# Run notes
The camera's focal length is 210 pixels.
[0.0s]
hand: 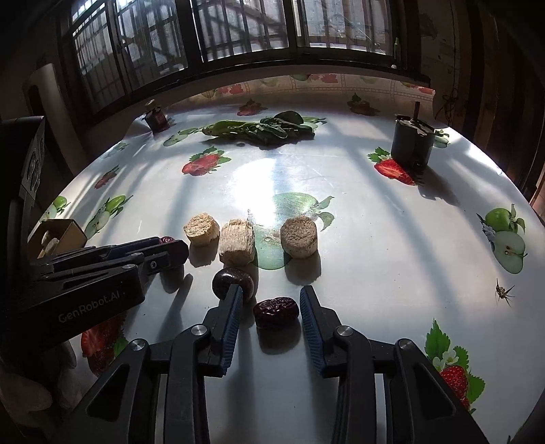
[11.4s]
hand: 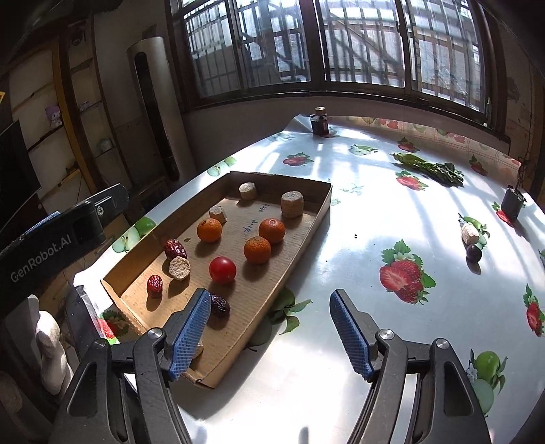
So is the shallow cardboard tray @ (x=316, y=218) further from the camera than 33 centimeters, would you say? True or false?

False.

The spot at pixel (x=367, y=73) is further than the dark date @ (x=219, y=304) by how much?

Depth difference is 75.3 centimeters.

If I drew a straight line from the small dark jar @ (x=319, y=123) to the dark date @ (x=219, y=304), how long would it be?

It comes to 63.4 centimeters.

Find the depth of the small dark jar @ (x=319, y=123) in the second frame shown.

About 60.2 centimeters from the camera.

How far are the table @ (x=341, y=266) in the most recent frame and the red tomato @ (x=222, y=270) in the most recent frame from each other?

Roughly 13.1 centimeters.

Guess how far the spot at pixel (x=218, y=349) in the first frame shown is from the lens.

It's about 7.1 centimeters away.

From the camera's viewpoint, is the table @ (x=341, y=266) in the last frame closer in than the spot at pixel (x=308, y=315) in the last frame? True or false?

False.

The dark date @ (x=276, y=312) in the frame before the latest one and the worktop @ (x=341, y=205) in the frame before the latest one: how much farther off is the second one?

Roughly 7.2 centimeters farther from the camera.

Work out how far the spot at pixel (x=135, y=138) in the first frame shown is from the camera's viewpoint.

It's about 48.9 centimeters away.

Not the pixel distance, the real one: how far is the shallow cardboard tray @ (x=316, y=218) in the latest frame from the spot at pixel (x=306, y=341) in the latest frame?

Just about 14.0 centimeters.

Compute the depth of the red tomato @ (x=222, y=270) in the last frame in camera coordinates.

21.3 centimeters.

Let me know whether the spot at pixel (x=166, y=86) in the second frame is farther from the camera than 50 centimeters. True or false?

True.

